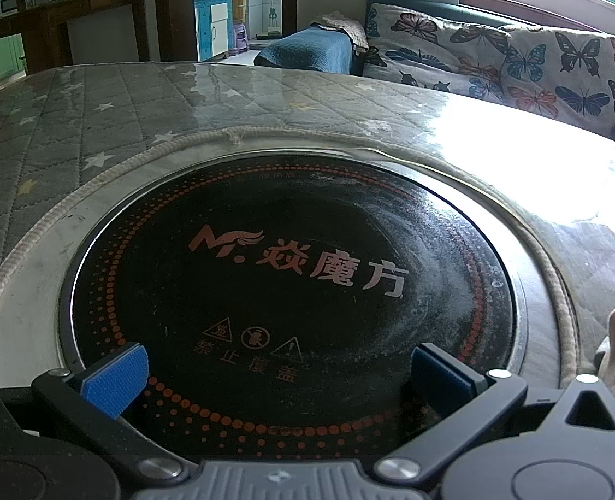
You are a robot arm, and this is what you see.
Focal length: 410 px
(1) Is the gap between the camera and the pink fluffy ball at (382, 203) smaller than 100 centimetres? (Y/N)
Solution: not found
(2) What's the distance from my viewpoint to the point at (63, 212)? Report lengths in centimetres. No need to be exact. Spell it out.
Solution: twenty-two centimetres
(3) Is a butterfly-print sofa in the frame? (Y/N)
Solution: Y
(4) What's the camera's distance to the round black induction hob at (294, 267)? Report lengths in centimetres. No need to be exact. Spell it out.
Solution: twenty centimetres
